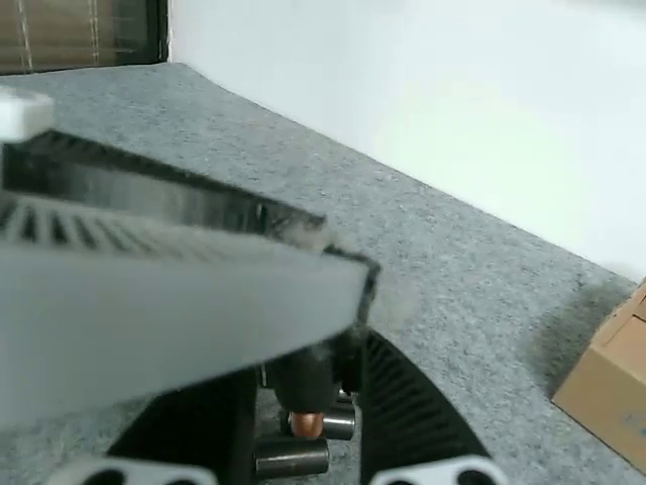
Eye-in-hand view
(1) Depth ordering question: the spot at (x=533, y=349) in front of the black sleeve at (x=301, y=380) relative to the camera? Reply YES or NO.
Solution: NO
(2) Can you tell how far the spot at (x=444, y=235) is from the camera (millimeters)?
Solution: Around 420 millimeters.
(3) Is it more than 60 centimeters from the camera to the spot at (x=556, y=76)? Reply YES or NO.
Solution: NO
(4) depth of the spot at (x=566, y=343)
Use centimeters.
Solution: Roughly 32.7 centimeters from the viewpoint.
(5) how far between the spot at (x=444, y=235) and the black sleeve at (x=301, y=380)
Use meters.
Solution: The distance is about 0.330 meters.
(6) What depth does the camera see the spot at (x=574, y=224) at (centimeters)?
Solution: The camera is 43.2 centimeters from the spot at (x=574, y=224).
